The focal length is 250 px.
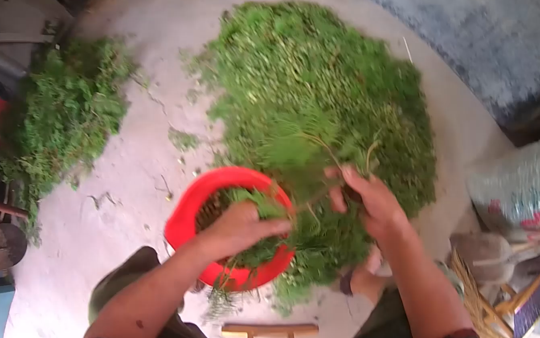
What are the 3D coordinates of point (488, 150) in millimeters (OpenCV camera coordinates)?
(1139, -115, 926)

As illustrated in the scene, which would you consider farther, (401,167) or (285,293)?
(401,167)

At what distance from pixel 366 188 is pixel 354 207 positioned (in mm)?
42

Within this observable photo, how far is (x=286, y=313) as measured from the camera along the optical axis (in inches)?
28.10

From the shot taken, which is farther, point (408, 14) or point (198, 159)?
point (408, 14)

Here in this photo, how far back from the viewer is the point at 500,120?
0.969 metres

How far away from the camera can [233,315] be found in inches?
27.94

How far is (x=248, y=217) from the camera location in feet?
1.073

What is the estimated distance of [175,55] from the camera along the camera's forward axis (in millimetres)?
914

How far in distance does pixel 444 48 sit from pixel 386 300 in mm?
1315

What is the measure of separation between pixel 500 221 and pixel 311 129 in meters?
0.948

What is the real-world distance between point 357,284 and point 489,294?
906mm

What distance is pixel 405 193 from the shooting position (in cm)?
81.3

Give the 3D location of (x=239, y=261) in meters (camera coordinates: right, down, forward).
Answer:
(-0.046, 0.133, 0.340)

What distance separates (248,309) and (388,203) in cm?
61.2

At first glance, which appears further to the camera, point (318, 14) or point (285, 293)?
point (318, 14)

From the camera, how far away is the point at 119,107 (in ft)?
2.707

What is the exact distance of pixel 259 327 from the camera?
70.1 cm

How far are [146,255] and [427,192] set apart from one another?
975 millimetres

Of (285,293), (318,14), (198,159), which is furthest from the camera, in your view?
(318,14)

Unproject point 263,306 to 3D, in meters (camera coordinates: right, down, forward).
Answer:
(-0.029, 0.438, 0.708)

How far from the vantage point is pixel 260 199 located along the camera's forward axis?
0.327 m

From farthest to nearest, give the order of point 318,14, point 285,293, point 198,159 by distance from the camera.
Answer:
1. point 318,14
2. point 198,159
3. point 285,293
